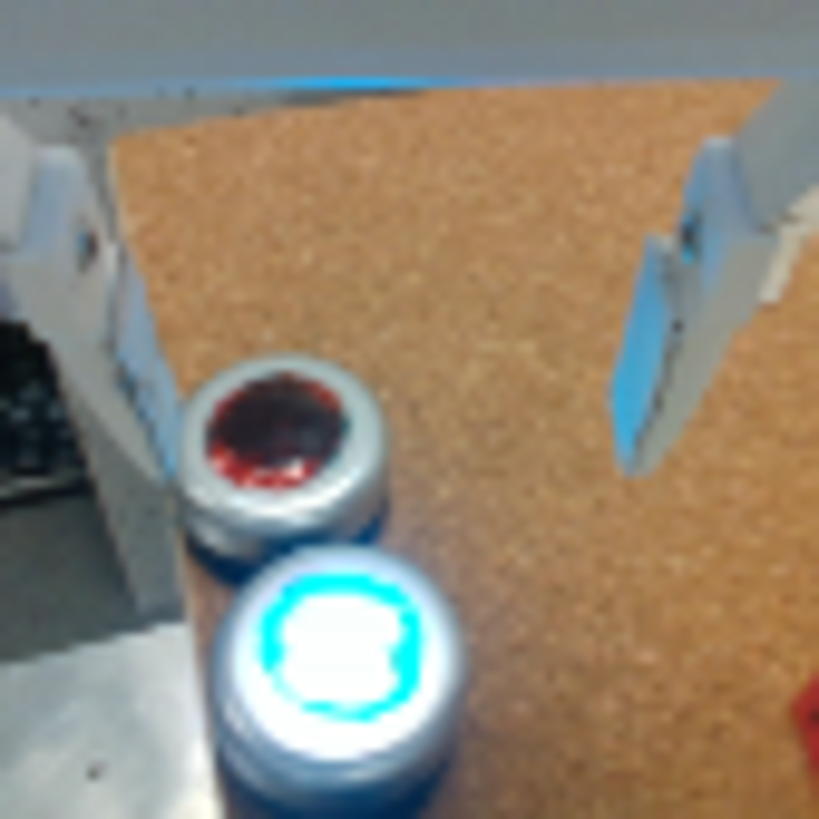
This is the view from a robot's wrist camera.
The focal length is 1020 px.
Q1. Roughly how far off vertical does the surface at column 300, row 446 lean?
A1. 82°.

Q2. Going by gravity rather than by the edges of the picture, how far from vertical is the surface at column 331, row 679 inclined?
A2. 86°.

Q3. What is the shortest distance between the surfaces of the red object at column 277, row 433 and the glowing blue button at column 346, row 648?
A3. 1.3 in.

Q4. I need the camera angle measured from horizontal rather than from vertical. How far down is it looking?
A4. 52°.

